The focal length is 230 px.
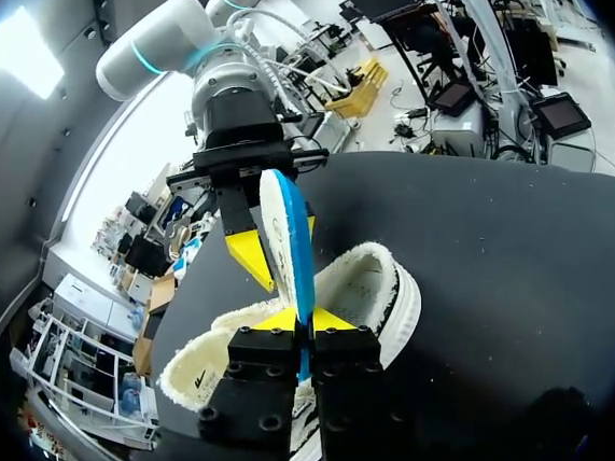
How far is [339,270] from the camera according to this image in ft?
0.525

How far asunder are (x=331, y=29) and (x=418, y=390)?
6.916 metres

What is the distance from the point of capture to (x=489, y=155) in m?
0.746

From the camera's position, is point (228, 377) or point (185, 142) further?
point (185, 142)

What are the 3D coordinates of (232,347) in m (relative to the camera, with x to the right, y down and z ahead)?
(-0.027, 0.043, 0.073)

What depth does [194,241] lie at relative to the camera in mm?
1218

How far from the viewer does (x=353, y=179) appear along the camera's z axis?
0.292 metres

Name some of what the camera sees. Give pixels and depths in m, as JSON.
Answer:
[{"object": "thin insole", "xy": [282, 231], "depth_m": 0.101}]

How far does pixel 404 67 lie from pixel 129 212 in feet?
16.265

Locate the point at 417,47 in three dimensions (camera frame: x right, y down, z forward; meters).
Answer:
(0.857, -1.405, 1.178)

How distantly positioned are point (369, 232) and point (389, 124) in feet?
5.697

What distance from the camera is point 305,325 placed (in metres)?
0.099

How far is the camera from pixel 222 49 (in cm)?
20.1

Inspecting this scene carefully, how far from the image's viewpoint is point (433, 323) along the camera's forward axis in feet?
0.461

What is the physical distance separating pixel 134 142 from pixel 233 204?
4.813m

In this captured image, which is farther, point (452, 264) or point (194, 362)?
point (452, 264)

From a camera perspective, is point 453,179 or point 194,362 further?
point 453,179

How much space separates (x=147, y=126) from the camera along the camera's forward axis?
129.05 inches
